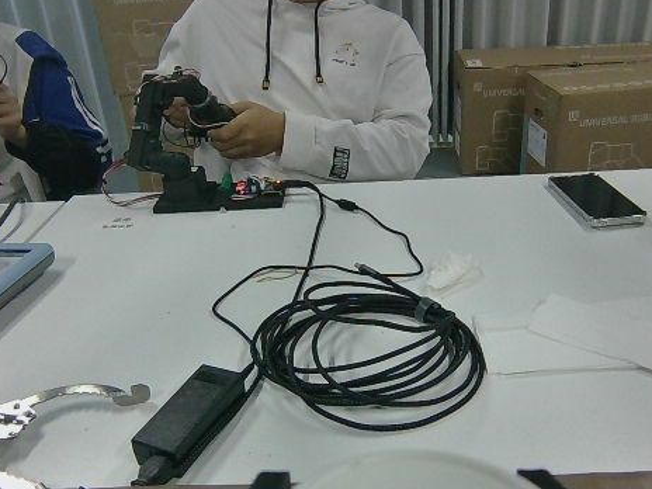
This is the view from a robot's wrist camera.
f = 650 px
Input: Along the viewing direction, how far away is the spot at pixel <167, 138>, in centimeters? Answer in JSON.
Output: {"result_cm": 117.0}
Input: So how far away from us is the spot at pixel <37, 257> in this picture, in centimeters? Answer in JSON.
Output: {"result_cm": 82.7}
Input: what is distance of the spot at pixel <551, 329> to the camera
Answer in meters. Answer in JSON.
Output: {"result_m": 0.665}
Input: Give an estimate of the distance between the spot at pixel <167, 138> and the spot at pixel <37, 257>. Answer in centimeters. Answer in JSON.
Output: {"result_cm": 40.7}
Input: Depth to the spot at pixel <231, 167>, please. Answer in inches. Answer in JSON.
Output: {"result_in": 48.8}
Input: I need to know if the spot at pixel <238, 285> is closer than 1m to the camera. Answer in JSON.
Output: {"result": true}
